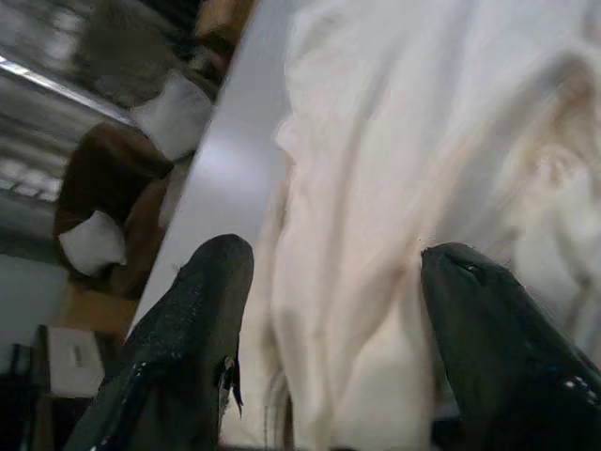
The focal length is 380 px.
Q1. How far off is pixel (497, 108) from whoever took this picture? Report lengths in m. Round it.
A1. about 0.11 m

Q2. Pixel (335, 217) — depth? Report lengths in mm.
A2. about 147 mm

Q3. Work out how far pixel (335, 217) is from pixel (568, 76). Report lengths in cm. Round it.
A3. about 8 cm

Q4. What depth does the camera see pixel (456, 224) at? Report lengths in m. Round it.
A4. about 0.11 m

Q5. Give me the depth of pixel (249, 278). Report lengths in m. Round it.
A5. about 0.10 m

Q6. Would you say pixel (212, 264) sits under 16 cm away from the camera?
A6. yes

